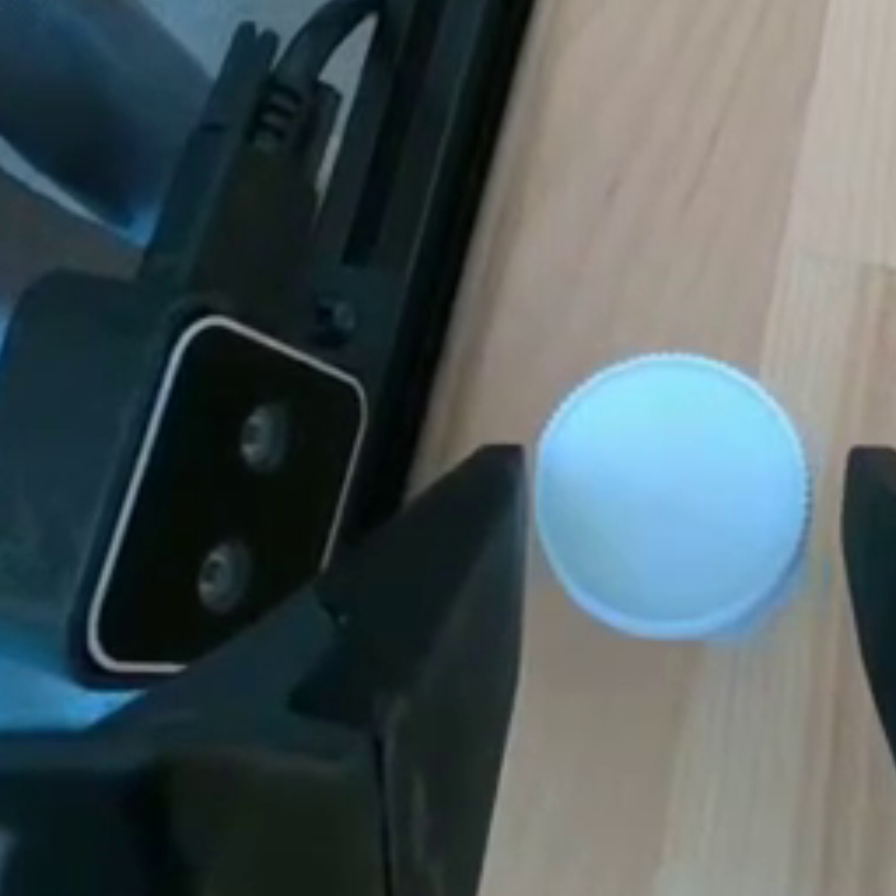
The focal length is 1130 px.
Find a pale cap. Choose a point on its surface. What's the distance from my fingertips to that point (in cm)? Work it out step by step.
Where the fingertips would meet: pixel (690, 510), depth ≈ 10.9 cm
Pale cap: pixel (670, 498), depth ≈ 10.7 cm
Ahead = object depth - fingertip depth = 10.7 - 10.9 = -0.2 cm
Right of the fingertips ≈ -0.2 cm
Down from the fingertips ≈ -0.1 cm
Total distance = √(ahead² + right² + down²) = √((-0.2)² + (-0.2)² + (-0.1)²) = 0.3 cm
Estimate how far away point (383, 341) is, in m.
0.170
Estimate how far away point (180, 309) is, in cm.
13.1
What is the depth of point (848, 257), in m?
0.164
